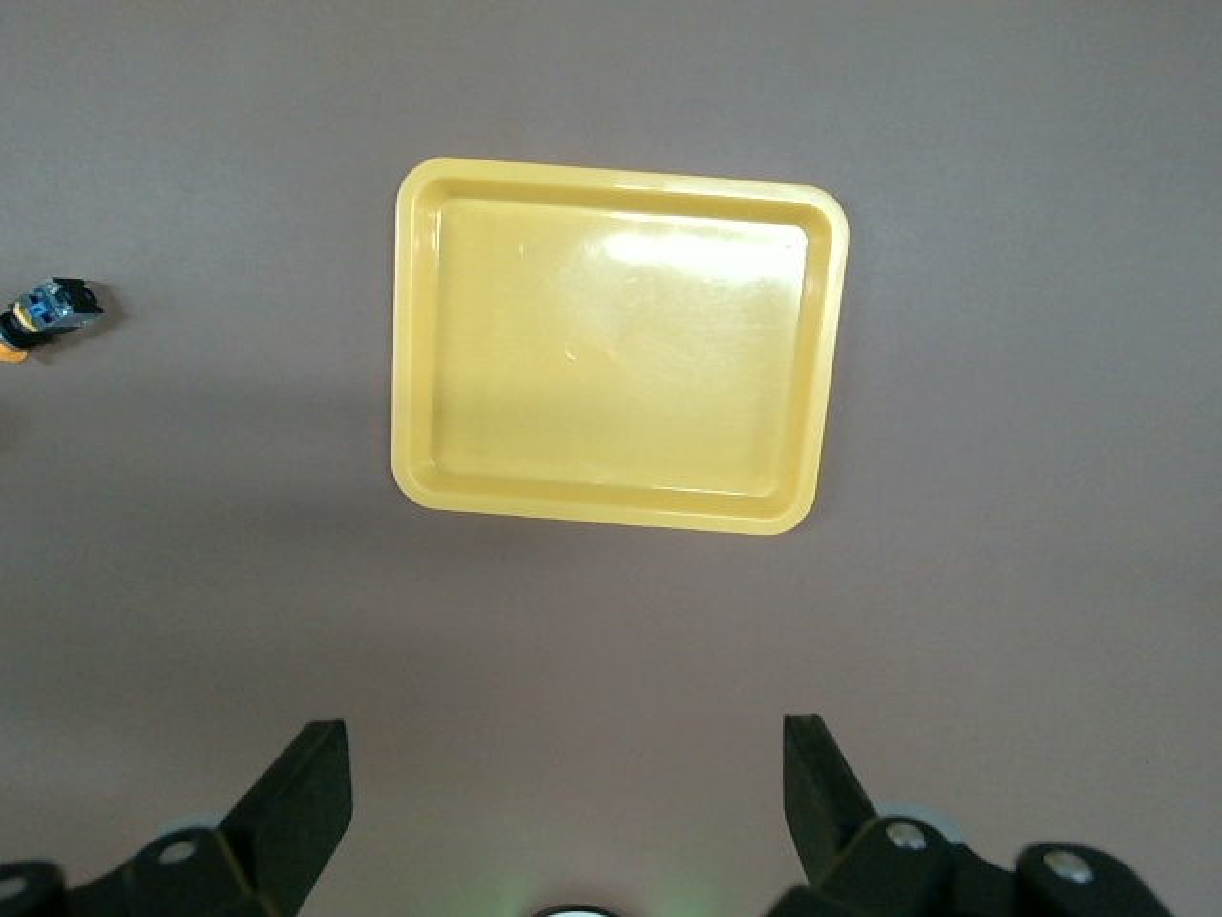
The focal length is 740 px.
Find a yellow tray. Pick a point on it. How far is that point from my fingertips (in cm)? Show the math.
Where the fingertips would meet: pixel (566, 730), depth ~ 16.4 cm
Yellow tray: pixel (617, 335), depth ~ 58.2 cm
Forward = object depth - fingertip depth = 58.2 - 16.4 = 41.8 cm
Right of the fingertips ~ 1.2 cm
Down from the fingertips ~ -15.9 cm
Total distance = sqrt(forward**2 + right**2 + down**2) = sqrt(41.8**2 + 1.2**2 + (-15.9)**2) = 44.7 cm
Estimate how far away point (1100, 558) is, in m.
0.60
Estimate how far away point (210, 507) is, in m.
0.62
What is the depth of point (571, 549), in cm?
61.6
